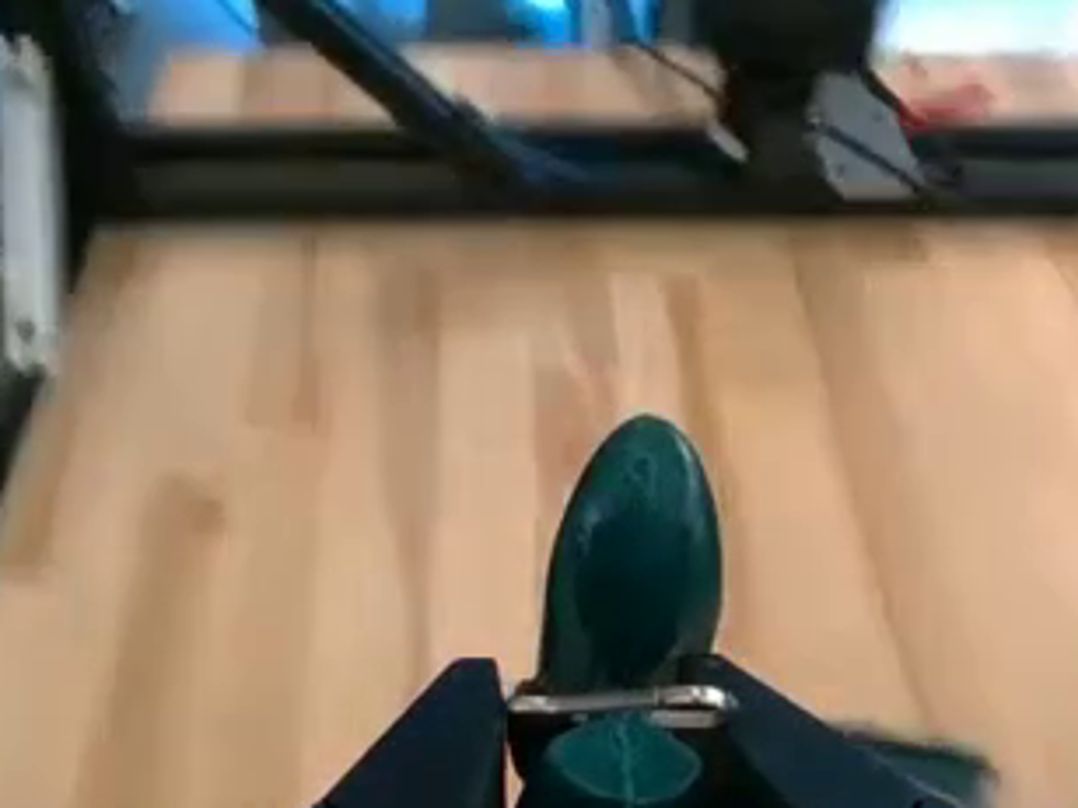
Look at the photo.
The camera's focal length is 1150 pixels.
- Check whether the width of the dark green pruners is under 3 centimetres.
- Yep
